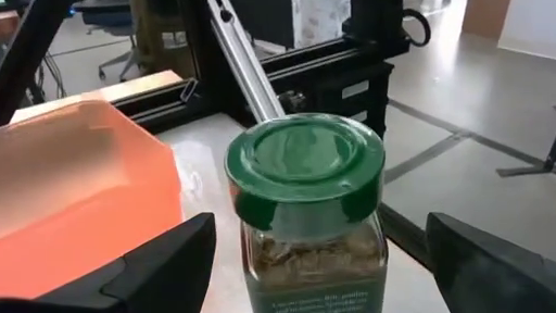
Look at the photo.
[request] What depth would a depth sensor at the camera report for the spot at (436, 74)? (in cm) Round it.
[reply] Seen from the camera, the spot at (436, 74) lies at a depth of 256 centimeters.
[request] how far is it the green-lidded spice jar at (306, 232) to the spot at (337, 211)
(in cm) Round it. It may not be in the frame, in which case answer absent.
[reply] The real-world distance between the green-lidded spice jar at (306, 232) and the spot at (337, 211) is approximately 1 centimeter.
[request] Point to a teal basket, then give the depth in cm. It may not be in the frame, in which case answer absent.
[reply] absent
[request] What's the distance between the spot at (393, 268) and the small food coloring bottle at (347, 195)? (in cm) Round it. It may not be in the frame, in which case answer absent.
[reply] absent
